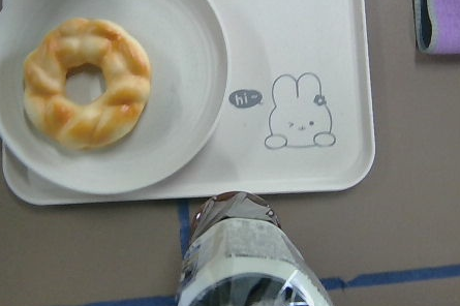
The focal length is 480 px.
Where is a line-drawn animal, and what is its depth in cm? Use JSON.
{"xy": [297, 113], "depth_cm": 41.0}
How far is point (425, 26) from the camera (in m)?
0.41
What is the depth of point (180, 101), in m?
0.41
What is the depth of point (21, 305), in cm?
39.8
